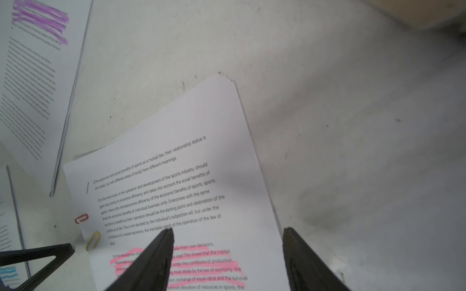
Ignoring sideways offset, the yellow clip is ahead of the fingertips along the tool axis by 6 cm.
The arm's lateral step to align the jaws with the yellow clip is 15 cm to the left.
